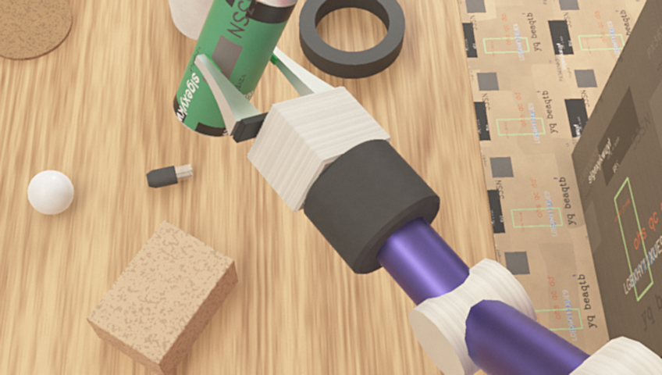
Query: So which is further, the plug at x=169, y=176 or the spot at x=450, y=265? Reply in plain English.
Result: Given the plug at x=169, y=176 and the spot at x=450, y=265, the farther one from the lens is the plug at x=169, y=176.
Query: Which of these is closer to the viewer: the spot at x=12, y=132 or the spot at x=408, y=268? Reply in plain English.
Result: Weighing the spot at x=12, y=132 against the spot at x=408, y=268 for camera distance, the nearer is the spot at x=408, y=268.
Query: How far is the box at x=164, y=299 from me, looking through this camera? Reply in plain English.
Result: Seen from the camera, the box at x=164, y=299 lies at a depth of 726 mm.
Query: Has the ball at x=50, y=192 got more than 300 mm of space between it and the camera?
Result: Yes.
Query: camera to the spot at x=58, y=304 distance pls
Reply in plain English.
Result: From where the picture was taken, the spot at x=58, y=304 is about 773 mm away.
